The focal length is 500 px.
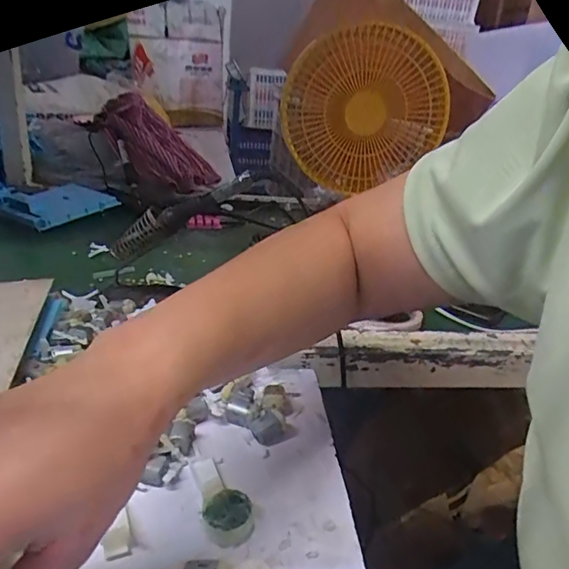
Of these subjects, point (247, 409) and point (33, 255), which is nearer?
point (247, 409)

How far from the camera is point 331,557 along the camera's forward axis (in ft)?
1.051

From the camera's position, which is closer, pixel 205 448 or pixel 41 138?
pixel 205 448

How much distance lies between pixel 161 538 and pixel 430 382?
0.330 metres

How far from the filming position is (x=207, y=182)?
1.072 m

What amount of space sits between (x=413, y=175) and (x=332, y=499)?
0.759 ft

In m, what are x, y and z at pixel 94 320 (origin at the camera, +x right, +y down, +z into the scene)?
(-0.191, 0.036, 0.506)

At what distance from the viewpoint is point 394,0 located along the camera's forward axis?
1.601 metres

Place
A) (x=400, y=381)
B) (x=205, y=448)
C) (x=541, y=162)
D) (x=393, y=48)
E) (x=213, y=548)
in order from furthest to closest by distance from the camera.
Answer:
(x=393, y=48), (x=400, y=381), (x=205, y=448), (x=213, y=548), (x=541, y=162)

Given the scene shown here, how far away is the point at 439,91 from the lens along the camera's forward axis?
25.44 inches

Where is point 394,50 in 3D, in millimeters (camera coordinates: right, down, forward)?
(138, -293, 632)

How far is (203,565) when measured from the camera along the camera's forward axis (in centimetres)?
29.3

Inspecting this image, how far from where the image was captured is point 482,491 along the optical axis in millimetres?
655

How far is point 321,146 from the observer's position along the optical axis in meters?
0.674

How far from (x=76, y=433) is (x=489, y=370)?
46.9cm

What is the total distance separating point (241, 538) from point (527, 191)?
266mm

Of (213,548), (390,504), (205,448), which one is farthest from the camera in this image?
(390,504)

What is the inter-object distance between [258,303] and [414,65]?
492 mm

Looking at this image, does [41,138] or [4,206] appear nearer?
[4,206]

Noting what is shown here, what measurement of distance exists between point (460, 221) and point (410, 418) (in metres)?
0.552

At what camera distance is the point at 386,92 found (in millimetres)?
655

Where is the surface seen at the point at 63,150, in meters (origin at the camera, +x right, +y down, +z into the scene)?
(-0.467, -0.282, 1.067)

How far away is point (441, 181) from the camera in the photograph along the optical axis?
29.0cm
